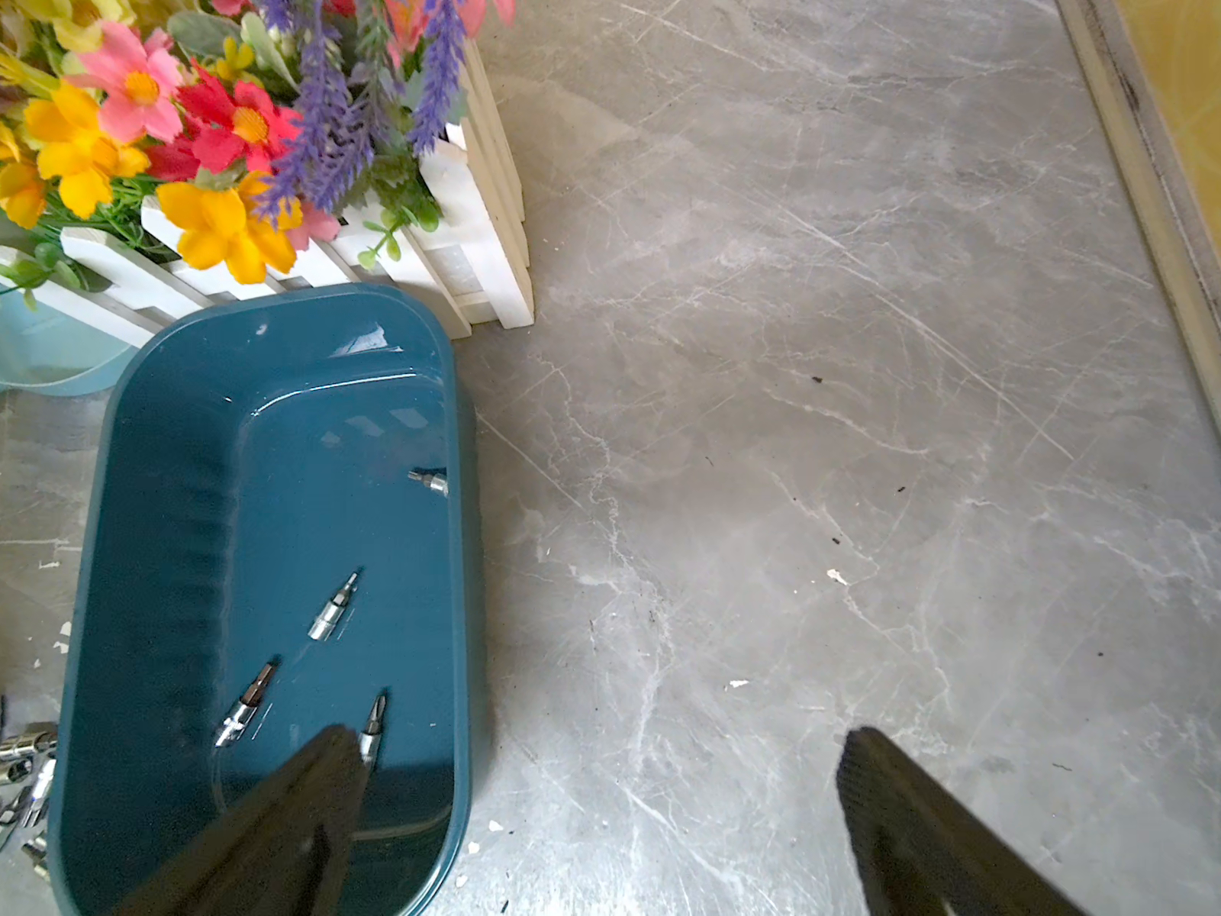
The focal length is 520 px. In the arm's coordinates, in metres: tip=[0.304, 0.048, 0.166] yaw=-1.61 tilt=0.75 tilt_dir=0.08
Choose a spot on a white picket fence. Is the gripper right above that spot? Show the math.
White picket fence: pixel (461, 265)
Going straight down, the gripper lands at: (628, 669)
Gap right in the image: about -0.078 m
Gap up in the image: about 0.175 m
Image right, in the arm's axes = (cos(yaw), sin(yaw)) = (cos(-1.61), sin(-1.61)) = (-0.039, -0.999)
Image up, in the arm's axes = (-sin(yaw), cos(yaw)) = (0.999, -0.039)
Move = gap right * image right + gap up * image up = -0.078 * (-0.039, -0.999) + 0.175 * (0.999, -0.039) = (0.178, 0.071) m
Goal = tip + move = (0.304, 0.048) + (0.178, 0.071) = (0.482, 0.119) m
Distance to move = sqrt(0.178^2 + 0.071^2) = 0.192 m
Lined up (within 0.02 m)? 0.192 >= 0.02, so no
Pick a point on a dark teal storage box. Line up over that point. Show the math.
Dark teal storage box: pixel (278, 411)
Going straight down, the gripper lands at: (628, 669)
Gap right in the image: about -0.201 m
Gap up in the image: about 0.126 m
Image right, in the arm's axes = (cos(yaw), sin(yaw)) = (cos(-1.61), sin(-1.61)) = (-0.039, -0.999)
Image up, in the arm's axes = (-sin(yaw), cos(yaw)) = (0.999, -0.039)
Move = gap right * image right + gap up * image up = -0.201 * (-0.039, -0.999) + 0.126 * (0.999, -0.039) = (0.134, 0.196) m
Goal = tip + move = (0.304, 0.048) + (0.134, 0.196) = (0.438, 0.244) m
Distance to move = sqrt(0.134^2 + 0.196^2) = 0.237 m
Lined up to begin with (within 0.02 m)? 0.237 >= 0.02, so no
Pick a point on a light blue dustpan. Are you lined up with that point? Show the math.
Light blue dustpan: pixel (43, 354)
Going straight down, the gripper lands at: (628, 669)
Gap right in the image: about -0.367 m
Gap up in the image: about 0.166 m
Image right, in the arm's axes = (cos(yaw), sin(yaw)) = (cos(-1.61), sin(-1.61)) = (-0.039, -0.999)
Image up, in the arm's axes = (-sin(yaw), cos(yaw)) = (0.999, -0.039)
Move = gap right * image right + gap up * image up = -0.367 * (-0.039, -0.999) + 0.166 * (0.999, -0.039) = (0.180, 0.360) m
Goal = tip + move = (0.304, 0.048) + (0.180, 0.360) = (0.484, 0.408) m
Distance to move = sqrt(0.180^2 + 0.360^2) = 0.402 m
Lined up (within 0.02 m)? 0.402 >= 0.02, so no
